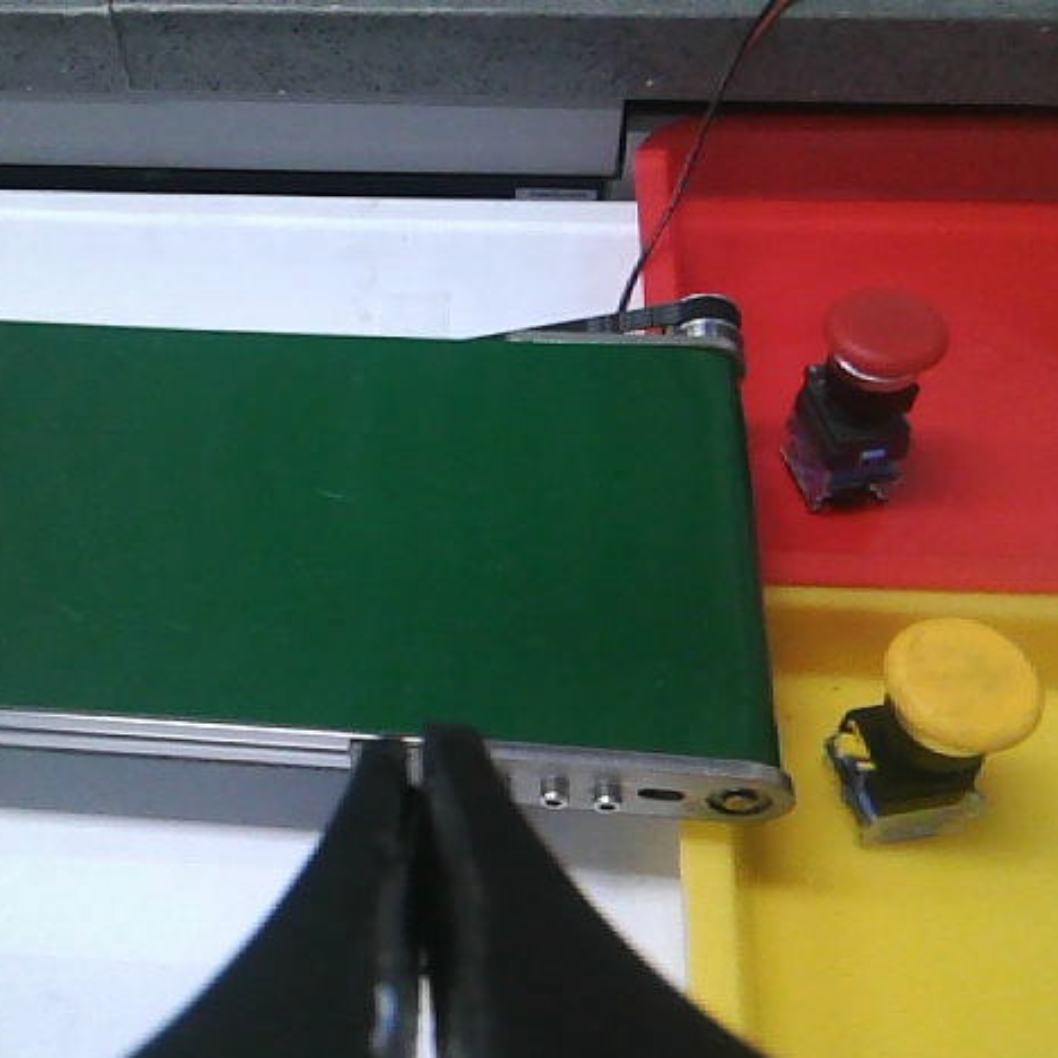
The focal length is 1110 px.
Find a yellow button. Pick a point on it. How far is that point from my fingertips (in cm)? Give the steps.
Where the fingertips would meet: at (439, 821), depth ≈ 11.7 cm
Yellow button: at (964, 688), depth ≈ 28.2 cm
Forward = object depth − fingertip depth = 28.2 − 11.7 = 16.5 cm
Right of the fingertips ≈ 13.6 cm
Down from the fingertips ≈ 1.1 cm
Total distance = √(forward² + right² + down²) = √(16.5² + 13.6² + 1.1²) = 21.4 cm
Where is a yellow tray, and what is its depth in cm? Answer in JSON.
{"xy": [973, 955], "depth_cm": 31.4}
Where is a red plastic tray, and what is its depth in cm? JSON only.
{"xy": [998, 215], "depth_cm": 50.3}
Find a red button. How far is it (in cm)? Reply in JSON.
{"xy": [887, 337], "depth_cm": 35.8}
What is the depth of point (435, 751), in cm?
10.7
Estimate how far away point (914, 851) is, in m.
0.334
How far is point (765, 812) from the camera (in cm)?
29.2
